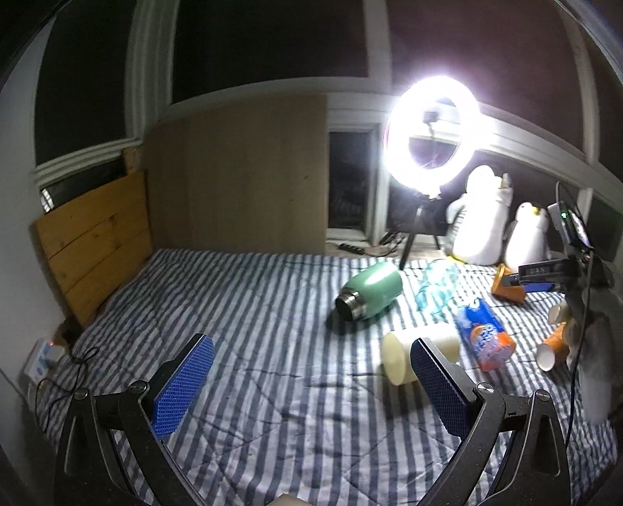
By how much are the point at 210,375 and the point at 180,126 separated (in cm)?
64.6

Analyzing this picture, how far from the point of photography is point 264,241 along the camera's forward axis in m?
0.607

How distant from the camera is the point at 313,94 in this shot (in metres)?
0.466

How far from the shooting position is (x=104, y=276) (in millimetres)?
470

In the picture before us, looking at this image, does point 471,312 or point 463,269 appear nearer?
point 471,312

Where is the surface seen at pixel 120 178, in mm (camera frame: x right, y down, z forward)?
(-555, -256, 499)

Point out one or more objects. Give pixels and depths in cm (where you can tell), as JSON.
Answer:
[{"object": "green metal tumbler", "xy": [370, 294], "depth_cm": 38.1}, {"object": "cream cup", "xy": [398, 355], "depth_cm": 27.4}, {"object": "printed cup", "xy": [485, 335], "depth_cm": 28.6}, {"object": "wooden headboard", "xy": [94, 241]}, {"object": "clear glass jar", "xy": [436, 288]}]

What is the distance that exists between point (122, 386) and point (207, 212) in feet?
1.591

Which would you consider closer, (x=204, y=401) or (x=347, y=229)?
(x=204, y=401)

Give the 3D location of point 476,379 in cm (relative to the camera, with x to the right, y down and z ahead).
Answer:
(25.2, 17.3, 27.2)

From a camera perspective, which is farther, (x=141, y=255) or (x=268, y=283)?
(x=141, y=255)

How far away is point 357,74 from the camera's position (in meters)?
0.457

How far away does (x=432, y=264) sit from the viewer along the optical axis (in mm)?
440

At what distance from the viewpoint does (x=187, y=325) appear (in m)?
0.394

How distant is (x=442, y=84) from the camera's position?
303 millimetres

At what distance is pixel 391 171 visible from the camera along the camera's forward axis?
1.907 feet

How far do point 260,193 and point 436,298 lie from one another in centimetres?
46.1

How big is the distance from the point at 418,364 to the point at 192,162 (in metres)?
0.687
